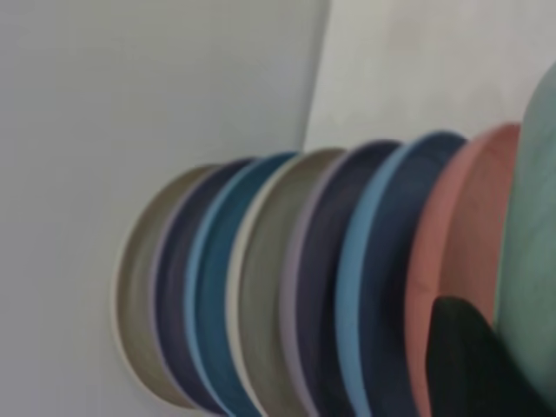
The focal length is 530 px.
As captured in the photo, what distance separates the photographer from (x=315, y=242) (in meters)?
0.288

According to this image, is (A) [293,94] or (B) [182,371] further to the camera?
(A) [293,94]

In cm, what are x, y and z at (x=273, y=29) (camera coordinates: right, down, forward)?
(-1.1, -18.9, 54.5)

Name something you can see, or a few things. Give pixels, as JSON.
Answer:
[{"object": "green plate", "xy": [534, 242]}]

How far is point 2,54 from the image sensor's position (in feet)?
1.215

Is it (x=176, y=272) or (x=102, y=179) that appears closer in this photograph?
(x=176, y=272)

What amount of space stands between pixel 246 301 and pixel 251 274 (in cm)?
1.5

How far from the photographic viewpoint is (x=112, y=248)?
1.372 feet

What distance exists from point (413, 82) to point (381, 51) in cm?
5.4

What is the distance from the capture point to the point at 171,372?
0.346 meters

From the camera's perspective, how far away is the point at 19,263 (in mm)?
377

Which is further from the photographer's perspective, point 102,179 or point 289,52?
point 289,52

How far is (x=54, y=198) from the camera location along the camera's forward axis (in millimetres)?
392

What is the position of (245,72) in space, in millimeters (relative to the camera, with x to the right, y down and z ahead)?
(-38, -139, 521)

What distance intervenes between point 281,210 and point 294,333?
7.5cm

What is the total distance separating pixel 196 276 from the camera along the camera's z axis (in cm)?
32.1

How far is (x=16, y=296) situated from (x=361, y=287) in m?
0.253

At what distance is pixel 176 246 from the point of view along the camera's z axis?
0.352 metres
